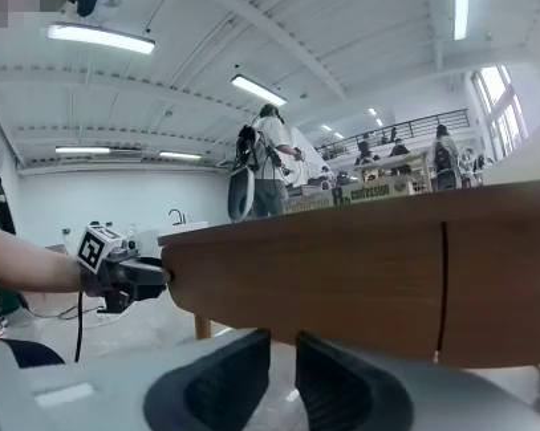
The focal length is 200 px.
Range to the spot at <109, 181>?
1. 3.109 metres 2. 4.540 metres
2.
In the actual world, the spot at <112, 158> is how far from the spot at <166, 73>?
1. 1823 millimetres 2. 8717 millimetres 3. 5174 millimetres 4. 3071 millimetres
4.
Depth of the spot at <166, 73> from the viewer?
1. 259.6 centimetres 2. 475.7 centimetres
1.
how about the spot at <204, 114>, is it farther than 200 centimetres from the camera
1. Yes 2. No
1.
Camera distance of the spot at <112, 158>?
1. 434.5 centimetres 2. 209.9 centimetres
1.
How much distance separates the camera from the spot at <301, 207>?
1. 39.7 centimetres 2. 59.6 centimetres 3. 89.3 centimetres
1.
